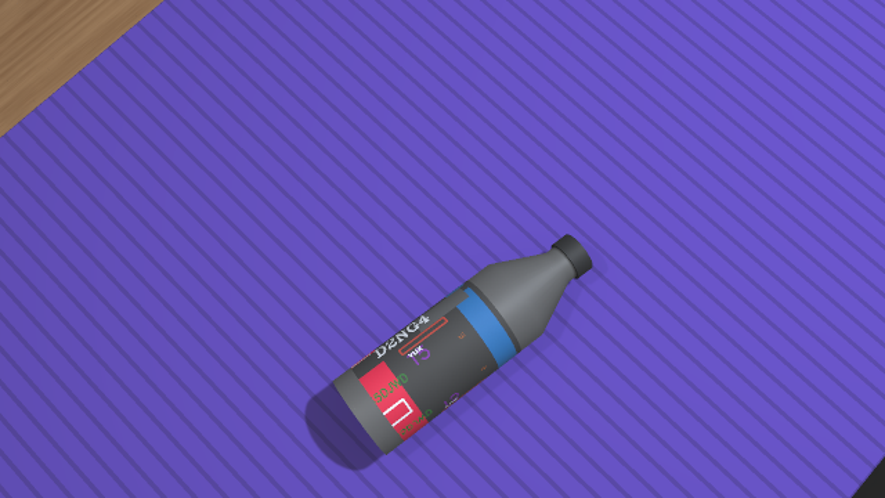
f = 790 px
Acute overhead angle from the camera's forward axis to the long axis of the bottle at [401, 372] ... 52 deg
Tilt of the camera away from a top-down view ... 14 deg
